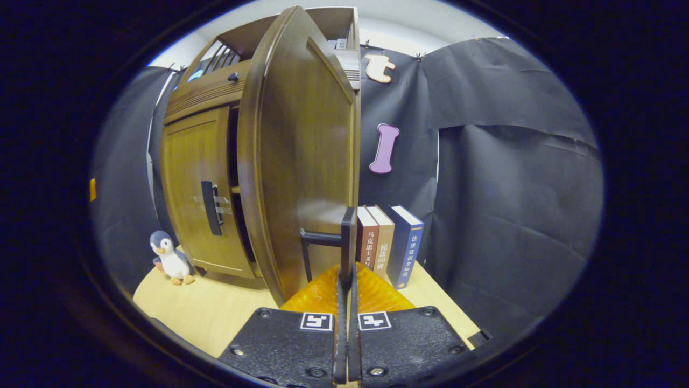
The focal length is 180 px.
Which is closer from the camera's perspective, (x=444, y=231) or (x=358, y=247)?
(x=358, y=247)

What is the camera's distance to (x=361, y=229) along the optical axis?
416 mm

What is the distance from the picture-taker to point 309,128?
0.141 meters

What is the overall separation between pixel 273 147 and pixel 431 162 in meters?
1.107

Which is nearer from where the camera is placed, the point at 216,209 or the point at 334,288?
the point at 334,288

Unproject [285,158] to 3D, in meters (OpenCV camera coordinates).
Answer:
(-0.042, -0.031, 0.112)

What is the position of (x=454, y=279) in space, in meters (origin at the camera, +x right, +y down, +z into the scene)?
(0.577, 0.491, 0.681)

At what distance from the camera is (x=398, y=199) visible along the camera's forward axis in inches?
40.29

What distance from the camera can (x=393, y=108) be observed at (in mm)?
854

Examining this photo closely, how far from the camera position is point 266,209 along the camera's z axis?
97mm

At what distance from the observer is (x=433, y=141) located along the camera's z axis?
959 millimetres

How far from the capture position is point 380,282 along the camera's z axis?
0.348 ft

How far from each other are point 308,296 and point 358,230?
13.62 inches

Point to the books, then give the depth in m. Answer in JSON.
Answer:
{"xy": [388, 242], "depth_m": 0.429}

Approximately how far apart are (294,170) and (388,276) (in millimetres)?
580

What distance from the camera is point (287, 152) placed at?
114 mm

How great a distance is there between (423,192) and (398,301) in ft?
3.525

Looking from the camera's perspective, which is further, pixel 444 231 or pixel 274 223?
pixel 444 231
